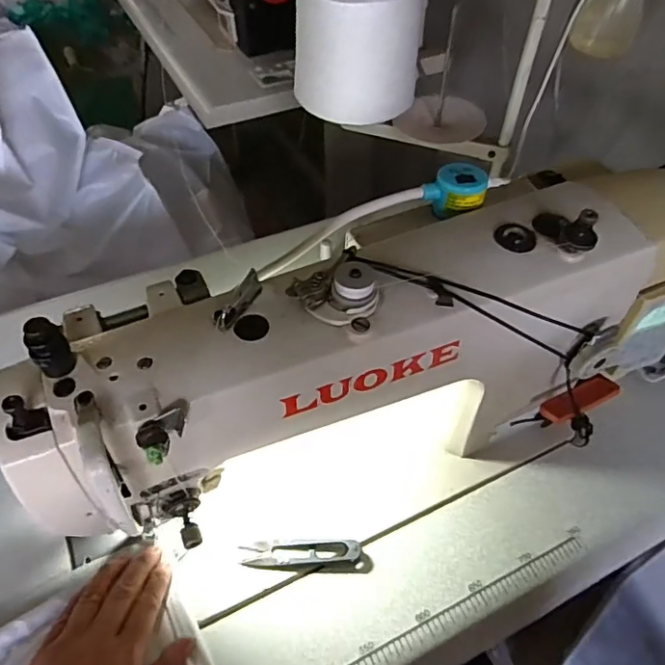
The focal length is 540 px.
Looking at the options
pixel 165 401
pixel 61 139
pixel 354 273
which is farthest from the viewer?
pixel 61 139

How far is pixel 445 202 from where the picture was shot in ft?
1.398

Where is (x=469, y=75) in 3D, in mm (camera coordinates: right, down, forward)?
(270, -505, 1058)

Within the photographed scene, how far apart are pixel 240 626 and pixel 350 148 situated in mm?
1134

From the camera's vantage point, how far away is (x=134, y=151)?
1268mm

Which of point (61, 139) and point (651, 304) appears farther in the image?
point (61, 139)

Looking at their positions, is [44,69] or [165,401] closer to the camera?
[165,401]

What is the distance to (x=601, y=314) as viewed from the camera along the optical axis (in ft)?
1.397

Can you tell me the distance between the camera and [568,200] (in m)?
0.420

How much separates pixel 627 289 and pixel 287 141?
1.810m

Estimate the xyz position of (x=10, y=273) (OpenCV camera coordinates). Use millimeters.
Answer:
(-610, -112, 1018)

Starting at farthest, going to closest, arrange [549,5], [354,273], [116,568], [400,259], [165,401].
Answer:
[549,5] > [116,568] > [400,259] > [354,273] > [165,401]

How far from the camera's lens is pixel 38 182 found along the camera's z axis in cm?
117.0

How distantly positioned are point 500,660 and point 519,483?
839 mm

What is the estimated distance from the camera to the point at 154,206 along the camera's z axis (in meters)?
1.044

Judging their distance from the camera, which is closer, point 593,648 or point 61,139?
point 593,648

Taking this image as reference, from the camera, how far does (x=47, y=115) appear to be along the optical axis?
1233 millimetres

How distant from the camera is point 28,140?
1.205 metres

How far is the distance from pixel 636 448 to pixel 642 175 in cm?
25.5

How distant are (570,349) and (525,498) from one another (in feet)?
0.501

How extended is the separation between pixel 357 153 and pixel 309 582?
109.3 cm

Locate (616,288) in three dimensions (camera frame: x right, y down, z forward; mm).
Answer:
(216, -33, 410)

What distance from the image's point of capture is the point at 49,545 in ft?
1.490
